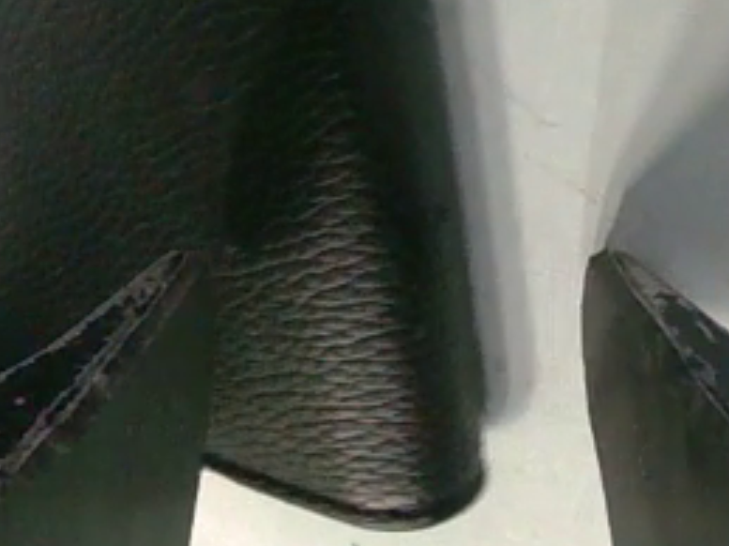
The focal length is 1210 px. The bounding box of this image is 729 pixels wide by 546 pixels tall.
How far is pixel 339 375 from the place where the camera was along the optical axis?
0.556ft

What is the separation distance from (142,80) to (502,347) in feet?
0.203

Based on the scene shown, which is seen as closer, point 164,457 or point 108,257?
point 164,457

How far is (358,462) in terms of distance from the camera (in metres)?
0.177

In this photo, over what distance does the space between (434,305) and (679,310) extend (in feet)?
0.157

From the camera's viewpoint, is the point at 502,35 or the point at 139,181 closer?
the point at 502,35

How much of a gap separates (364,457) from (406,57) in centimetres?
6.0

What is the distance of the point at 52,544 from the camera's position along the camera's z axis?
0.271ft

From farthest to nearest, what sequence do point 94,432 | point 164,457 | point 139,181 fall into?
point 139,181
point 164,457
point 94,432

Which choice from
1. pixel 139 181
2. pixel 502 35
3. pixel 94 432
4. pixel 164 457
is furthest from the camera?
pixel 139 181

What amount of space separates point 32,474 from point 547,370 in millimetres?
95

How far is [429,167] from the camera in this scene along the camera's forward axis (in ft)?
0.506

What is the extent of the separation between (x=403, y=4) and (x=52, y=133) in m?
0.065

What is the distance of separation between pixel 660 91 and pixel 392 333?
0.162 ft

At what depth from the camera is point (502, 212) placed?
158 millimetres

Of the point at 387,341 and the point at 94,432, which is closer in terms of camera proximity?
the point at 94,432

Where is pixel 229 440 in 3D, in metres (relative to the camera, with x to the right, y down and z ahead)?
(-0.021, 0.025, 0.192)

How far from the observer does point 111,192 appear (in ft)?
0.591

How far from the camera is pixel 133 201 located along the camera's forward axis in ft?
0.584

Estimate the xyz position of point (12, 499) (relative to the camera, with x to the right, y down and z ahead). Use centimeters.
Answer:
(-2.2, 1.4, 7.8)

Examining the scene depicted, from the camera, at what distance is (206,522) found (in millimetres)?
248

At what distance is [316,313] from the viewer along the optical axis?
166 mm

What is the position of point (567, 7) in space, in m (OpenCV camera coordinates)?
(0.023, -0.031, 0.137)
